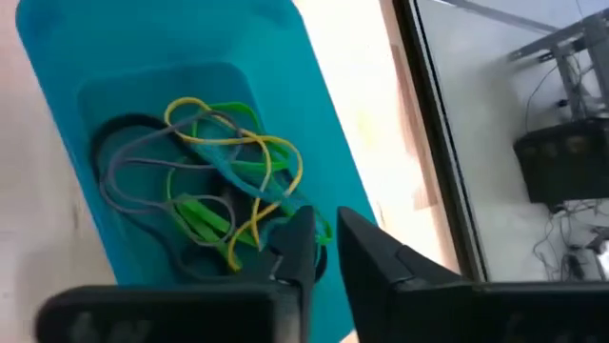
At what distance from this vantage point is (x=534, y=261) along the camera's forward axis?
6.901 feet

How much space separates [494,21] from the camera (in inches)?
96.76

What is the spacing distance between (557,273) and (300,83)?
2.869m

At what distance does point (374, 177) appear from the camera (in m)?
0.275

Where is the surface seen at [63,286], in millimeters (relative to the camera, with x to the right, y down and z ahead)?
(-119, 58, 152)

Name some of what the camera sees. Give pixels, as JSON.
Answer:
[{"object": "rubber bands", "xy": [206, 181]}]

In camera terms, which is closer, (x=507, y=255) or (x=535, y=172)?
(x=507, y=255)

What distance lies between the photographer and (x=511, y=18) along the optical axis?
2.634 meters

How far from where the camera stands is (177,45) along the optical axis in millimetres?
176

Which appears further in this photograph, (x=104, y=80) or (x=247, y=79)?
(x=247, y=79)

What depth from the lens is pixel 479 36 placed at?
2275 mm

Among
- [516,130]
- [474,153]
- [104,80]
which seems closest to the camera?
[104,80]

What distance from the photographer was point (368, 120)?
0.285 metres

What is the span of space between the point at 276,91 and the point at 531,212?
2.625 meters

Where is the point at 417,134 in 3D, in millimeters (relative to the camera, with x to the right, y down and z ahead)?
(117, -36, 316)

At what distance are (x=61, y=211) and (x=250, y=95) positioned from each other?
129 mm

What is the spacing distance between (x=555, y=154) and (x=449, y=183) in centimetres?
230.6

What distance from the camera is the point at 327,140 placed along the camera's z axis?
18.1 cm
